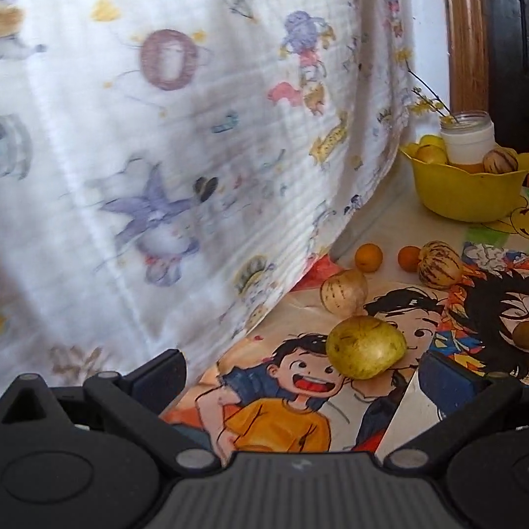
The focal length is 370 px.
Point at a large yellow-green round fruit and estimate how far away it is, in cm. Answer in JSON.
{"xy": [365, 347], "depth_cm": 26.8}
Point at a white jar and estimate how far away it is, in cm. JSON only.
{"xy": [468, 141], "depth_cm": 45.8}
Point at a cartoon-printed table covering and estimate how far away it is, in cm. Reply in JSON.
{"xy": [279, 409], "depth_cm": 27.1}
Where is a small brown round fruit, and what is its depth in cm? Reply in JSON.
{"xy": [526, 333], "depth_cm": 28.8}
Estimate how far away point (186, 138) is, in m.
0.181
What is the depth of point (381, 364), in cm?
27.4
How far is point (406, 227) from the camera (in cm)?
52.4
